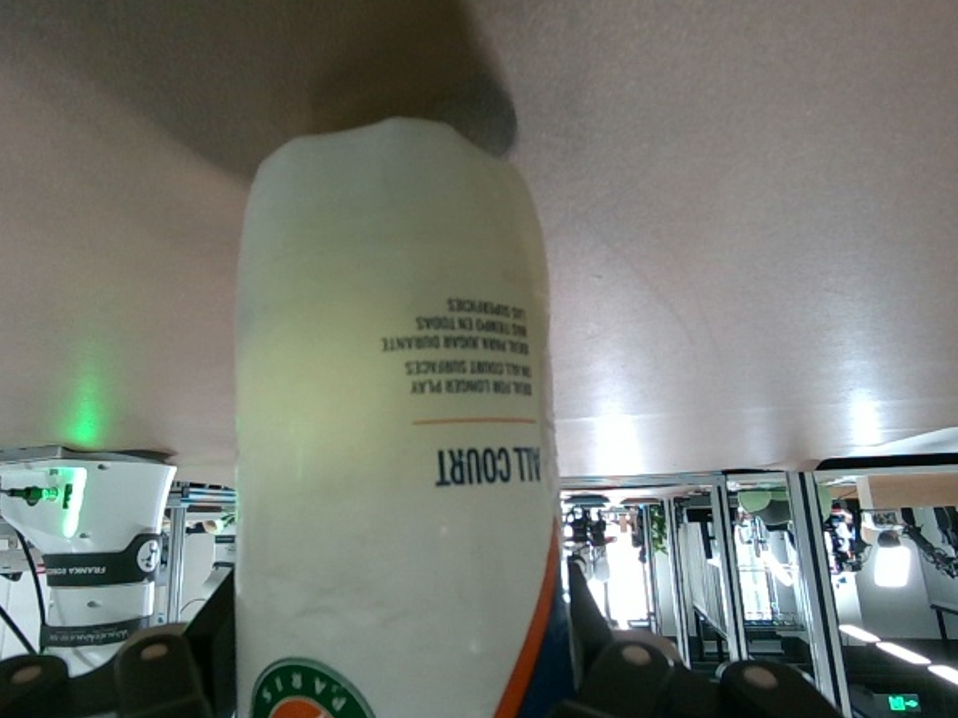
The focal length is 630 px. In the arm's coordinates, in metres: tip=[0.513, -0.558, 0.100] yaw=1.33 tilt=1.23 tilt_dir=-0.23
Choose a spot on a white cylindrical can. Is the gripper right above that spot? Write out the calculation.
White cylindrical can: pixel (402, 611)
Going straight down, the gripper lands at: (398, 225)
Gap right in the image: about 0.004 m
Gap up in the image: about 0.061 m (as if seen from straight overhead; perspective puts the point's pixel below the landing spot)
Image right, in the arm's axes = (cos(yaw), sin(yaw)) = (cos(1.33), sin(1.33)) = (0.238, 0.971)
Image up, in the arm's axes = (-sin(yaw), cos(yaw)) = (-0.971, 0.238)
Move = gap right * image right + gap up * image up = 0.004 * (0.238, 0.971) + 0.061 * (-0.971, 0.238) = (-0.058, 0.018) m
Goal = tip + move = (0.513, -0.558) + (-0.058, 0.018) = (0.455, -0.540) m
Distance to move = sqrt((-0.058)^2 + 0.018^2) = 0.061 m
Lined up (within 0.02 m)? 0.061 >= 0.02, so no
